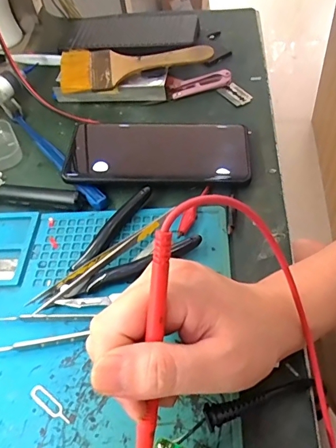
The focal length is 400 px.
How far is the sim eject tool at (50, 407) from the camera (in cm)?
25.1
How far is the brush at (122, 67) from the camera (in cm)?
43.7
